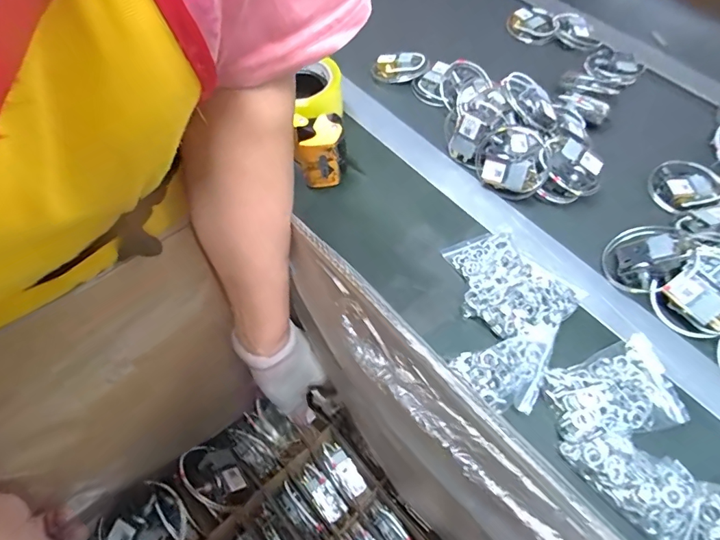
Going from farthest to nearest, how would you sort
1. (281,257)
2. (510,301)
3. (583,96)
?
(583,96), (510,301), (281,257)

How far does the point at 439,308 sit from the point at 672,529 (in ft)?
0.804

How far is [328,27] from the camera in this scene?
24.7cm

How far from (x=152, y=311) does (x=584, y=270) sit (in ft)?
1.338

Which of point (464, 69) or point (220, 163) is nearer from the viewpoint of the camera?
point (220, 163)

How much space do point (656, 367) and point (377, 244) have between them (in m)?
0.290

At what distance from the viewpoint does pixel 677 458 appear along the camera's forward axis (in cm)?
33.9

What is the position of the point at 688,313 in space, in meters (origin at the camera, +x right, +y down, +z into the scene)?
(0.312, 0.041, 0.401)

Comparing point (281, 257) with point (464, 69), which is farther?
point (464, 69)

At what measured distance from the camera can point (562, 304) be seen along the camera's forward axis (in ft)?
1.333

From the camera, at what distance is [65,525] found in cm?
37.1

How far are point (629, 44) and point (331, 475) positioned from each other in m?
0.769

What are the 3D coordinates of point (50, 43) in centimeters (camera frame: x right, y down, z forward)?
(-8.4, -6.2, 12.4)

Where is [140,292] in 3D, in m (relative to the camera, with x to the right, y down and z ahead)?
(-0.163, 0.017, 0.335)

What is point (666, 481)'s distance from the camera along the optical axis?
0.323m

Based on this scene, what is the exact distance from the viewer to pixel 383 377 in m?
0.285

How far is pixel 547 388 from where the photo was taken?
14.40 inches

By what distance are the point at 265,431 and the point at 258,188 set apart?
0.276m

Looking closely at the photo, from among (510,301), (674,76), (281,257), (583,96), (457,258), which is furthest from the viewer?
(674,76)

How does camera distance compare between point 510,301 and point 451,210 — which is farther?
point 451,210

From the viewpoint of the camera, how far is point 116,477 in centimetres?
41.3

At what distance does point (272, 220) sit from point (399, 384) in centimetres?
14.4

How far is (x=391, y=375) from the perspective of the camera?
0.285 meters
